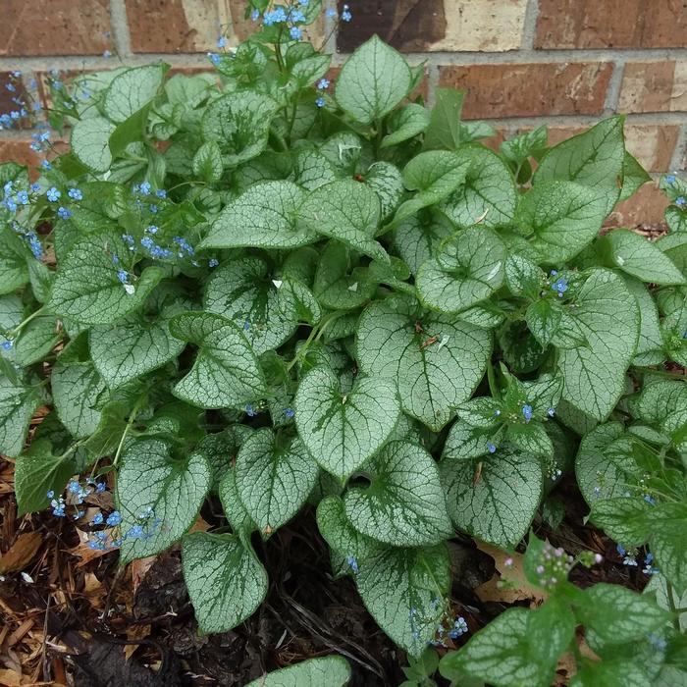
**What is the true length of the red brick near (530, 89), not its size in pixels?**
Approx. 20.8 cm.

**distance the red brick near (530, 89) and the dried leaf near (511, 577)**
Approx. 64.3 cm.

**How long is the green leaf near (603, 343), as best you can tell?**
Approx. 12.2 cm.

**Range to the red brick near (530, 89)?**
Approx. 130.0 cm.

